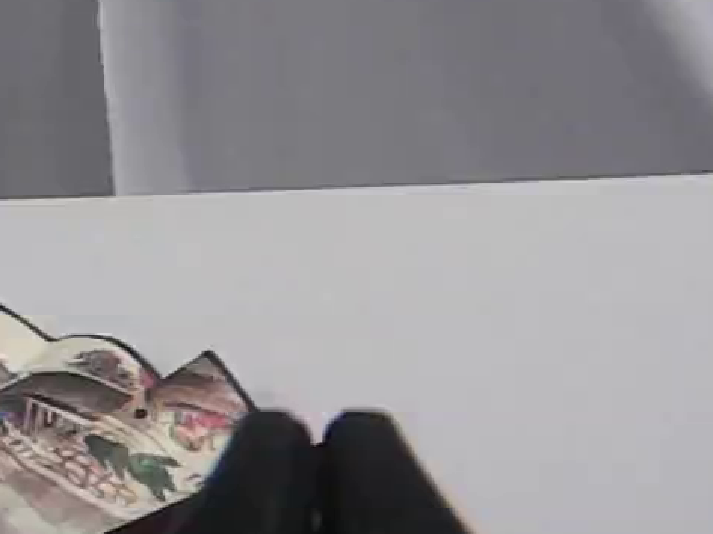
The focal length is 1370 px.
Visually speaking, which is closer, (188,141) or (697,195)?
(697,195)

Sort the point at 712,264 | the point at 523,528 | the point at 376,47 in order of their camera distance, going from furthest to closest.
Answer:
1. the point at 376,47
2. the point at 712,264
3. the point at 523,528

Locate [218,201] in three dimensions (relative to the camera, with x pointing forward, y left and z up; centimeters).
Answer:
(72.0, 7.3, 3.5)

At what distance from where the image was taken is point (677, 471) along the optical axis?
50.5 centimetres

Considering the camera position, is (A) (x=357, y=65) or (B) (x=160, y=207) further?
(A) (x=357, y=65)

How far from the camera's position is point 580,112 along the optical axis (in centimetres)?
146.5

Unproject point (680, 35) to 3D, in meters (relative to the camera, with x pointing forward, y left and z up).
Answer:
(1.453, -0.343, 0.246)

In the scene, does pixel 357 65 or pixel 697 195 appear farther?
pixel 357 65

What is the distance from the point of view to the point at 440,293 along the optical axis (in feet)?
2.05

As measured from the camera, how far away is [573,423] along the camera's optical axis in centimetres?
53.1

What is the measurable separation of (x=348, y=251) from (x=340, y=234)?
20 millimetres

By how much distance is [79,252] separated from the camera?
2.186ft

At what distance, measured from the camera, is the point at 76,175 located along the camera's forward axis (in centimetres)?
141.4

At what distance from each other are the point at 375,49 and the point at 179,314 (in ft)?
2.73

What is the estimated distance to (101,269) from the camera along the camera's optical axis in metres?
0.65

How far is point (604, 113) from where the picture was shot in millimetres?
1470

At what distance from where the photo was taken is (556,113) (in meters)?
1.46

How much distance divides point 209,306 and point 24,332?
86 mm

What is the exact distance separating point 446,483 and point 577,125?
1.02m

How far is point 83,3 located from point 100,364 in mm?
870

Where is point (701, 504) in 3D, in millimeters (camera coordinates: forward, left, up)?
(486, -119, -82)

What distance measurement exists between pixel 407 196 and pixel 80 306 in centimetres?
19.2

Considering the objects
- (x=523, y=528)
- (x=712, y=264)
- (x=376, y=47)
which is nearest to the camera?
(x=523, y=528)
